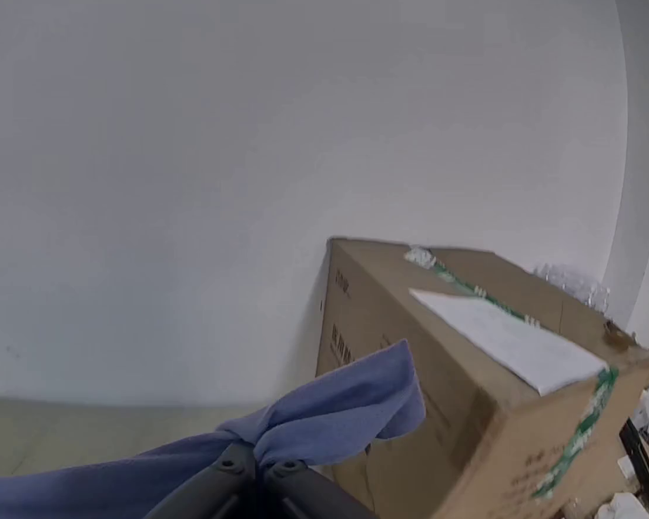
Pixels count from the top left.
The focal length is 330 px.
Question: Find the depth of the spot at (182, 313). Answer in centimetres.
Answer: 78.4 centimetres or so.

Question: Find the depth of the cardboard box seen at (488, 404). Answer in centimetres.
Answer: 30.2 centimetres or so.

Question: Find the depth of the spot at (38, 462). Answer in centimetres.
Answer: 49.7 centimetres or so.

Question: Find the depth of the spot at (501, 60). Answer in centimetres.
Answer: 81.1 centimetres or so.

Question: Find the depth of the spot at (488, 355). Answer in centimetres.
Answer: 38.0 centimetres or so.

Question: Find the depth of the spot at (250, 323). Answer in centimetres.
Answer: 84.1 centimetres or so.

